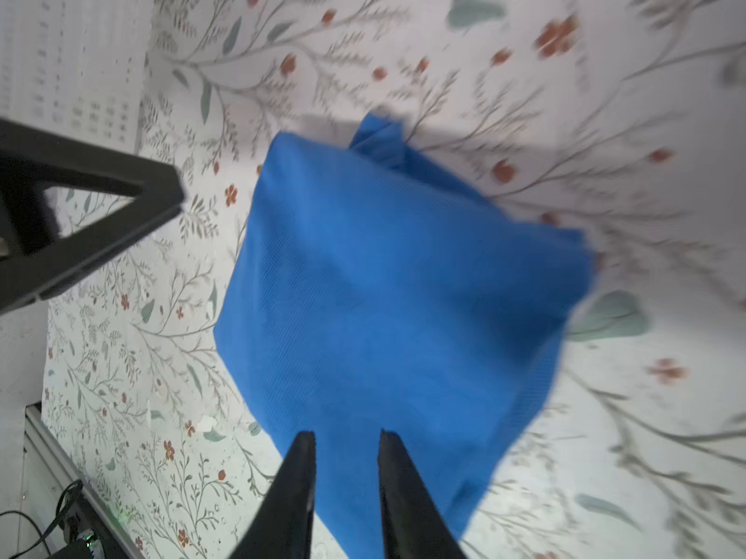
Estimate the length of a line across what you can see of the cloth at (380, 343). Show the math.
True size ≈ 18.2 cm
Edge pixels: (238, 257), (521, 429)
Size in the image = √((521 − 238)² + (429 − 257)²) = 331 px
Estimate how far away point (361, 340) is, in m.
0.16
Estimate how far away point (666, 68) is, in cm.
12.8
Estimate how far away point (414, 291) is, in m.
0.14
